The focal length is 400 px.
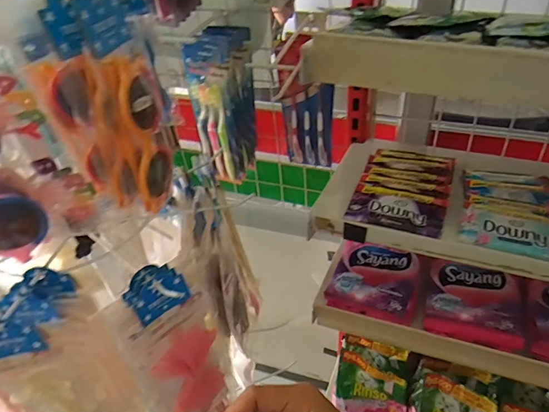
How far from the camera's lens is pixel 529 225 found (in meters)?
0.421

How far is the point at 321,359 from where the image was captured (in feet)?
4.516

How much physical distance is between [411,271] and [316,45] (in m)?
0.354

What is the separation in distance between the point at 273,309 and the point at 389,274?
67.1 centimetres

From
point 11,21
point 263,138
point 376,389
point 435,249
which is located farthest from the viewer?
point 263,138

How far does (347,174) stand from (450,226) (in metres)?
0.206

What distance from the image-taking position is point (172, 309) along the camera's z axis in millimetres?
388

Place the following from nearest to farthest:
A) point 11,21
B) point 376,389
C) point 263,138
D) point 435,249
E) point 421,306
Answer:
point 11,21 → point 435,249 → point 421,306 → point 376,389 → point 263,138

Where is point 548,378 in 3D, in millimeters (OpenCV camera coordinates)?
(344, 217, 459)

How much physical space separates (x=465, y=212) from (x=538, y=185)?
0.410 ft

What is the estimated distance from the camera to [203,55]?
0.609 meters

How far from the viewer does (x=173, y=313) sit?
1.274ft

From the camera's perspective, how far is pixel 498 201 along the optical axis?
0.464 meters

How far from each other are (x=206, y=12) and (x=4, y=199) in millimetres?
494

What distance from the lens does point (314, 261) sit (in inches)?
44.27

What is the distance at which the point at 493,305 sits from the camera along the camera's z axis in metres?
0.503

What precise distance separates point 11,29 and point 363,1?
1.330 feet

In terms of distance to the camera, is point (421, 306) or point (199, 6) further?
point (199, 6)

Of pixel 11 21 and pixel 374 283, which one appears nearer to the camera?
pixel 11 21

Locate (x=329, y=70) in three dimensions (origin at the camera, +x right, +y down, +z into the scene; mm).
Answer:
(53, -126, 375)

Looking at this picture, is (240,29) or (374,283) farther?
(240,29)

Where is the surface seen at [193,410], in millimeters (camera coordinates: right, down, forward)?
(-90, 233, 459)

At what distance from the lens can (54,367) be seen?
0.390 meters
